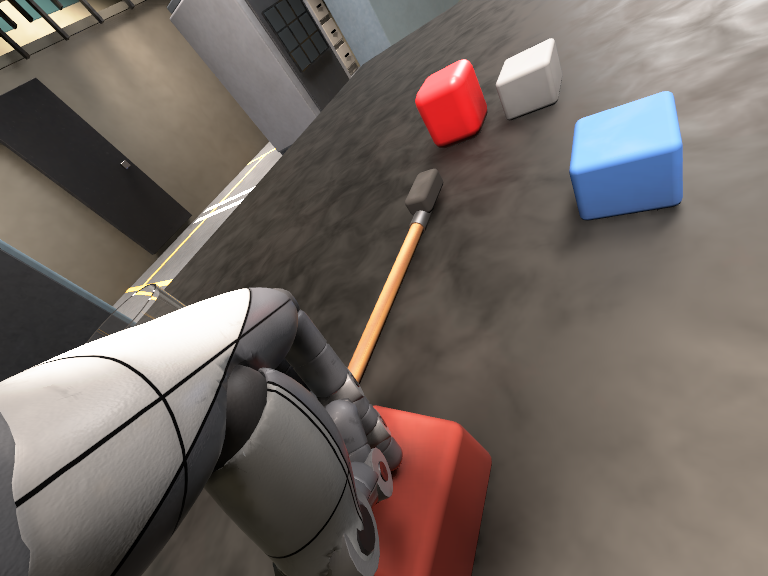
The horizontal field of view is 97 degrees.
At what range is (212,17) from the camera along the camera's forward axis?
4177mm

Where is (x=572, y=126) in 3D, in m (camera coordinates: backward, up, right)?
(-0.379, 0.181, 0.211)

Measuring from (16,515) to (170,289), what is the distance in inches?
37.24

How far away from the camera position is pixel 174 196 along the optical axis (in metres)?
6.178

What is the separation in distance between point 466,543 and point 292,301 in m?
0.148

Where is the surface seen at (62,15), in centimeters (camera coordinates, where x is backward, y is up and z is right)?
(-574.8, 463.3, -546.6)

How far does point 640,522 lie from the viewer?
15.5 centimetres

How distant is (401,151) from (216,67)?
217.80 inches

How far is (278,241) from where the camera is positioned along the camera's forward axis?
25.63 inches

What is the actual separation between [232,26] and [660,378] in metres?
5.547

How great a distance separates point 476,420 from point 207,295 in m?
0.611

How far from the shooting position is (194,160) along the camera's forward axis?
21.292ft

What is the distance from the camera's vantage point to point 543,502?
0.178 m

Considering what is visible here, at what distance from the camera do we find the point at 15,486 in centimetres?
4.1

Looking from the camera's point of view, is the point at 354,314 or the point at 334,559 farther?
the point at 354,314

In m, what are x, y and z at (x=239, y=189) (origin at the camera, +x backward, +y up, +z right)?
(-5.965, 1.738, -2.550)

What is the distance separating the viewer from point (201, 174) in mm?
6575

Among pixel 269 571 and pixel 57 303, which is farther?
pixel 57 303

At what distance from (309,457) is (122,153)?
737.0 centimetres

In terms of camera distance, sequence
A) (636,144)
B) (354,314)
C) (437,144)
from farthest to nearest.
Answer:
(437,144), (354,314), (636,144)

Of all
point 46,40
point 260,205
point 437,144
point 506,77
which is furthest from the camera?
point 46,40

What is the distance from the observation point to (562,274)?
262mm
